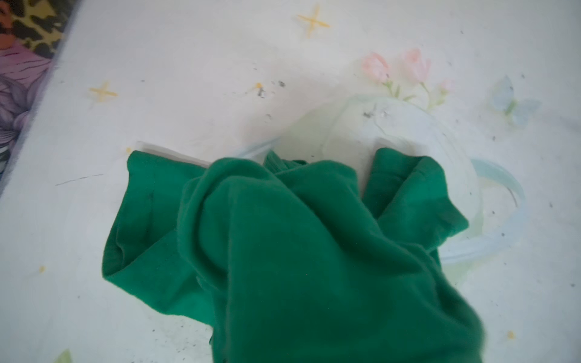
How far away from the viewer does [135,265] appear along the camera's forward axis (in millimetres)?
141

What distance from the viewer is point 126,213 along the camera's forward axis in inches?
6.54

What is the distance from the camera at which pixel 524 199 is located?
18.1cm

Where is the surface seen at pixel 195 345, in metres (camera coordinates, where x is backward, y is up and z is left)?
(-0.169, -0.133, 0.073)

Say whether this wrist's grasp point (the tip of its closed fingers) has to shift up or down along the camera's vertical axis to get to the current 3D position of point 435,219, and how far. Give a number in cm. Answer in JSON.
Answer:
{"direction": "up", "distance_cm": 2.1}

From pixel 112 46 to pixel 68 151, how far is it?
9.5 centimetres

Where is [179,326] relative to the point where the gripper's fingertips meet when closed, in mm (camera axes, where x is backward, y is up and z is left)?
(-76, -68, 86)

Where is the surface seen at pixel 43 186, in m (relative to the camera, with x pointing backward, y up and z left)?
(-0.175, -0.009, 0.206)

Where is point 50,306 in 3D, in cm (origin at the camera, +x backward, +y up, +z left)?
(-16.9, -10.3, 19.4)

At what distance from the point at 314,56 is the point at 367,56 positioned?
4.9 cm

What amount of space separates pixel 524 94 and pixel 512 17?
0.226ft

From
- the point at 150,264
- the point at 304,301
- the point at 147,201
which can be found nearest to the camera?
the point at 304,301

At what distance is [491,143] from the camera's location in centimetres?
18.3

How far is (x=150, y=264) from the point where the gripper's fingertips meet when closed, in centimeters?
10.2

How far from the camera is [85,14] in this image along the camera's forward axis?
0.184m

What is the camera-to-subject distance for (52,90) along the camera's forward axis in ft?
0.589

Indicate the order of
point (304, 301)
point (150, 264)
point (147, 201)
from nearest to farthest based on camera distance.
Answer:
point (304, 301)
point (150, 264)
point (147, 201)

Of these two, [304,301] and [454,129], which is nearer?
[304,301]

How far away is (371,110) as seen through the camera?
0.601 ft

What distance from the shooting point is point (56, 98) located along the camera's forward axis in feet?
0.588

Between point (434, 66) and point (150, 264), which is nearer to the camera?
point (150, 264)

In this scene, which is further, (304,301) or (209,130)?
(209,130)

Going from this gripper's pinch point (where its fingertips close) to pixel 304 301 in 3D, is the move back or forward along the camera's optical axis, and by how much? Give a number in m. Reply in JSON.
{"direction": "back", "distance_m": 0.029}

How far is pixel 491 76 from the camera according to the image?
0.613 ft

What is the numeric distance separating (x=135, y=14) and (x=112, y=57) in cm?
4.3

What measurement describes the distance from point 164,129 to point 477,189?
281 mm
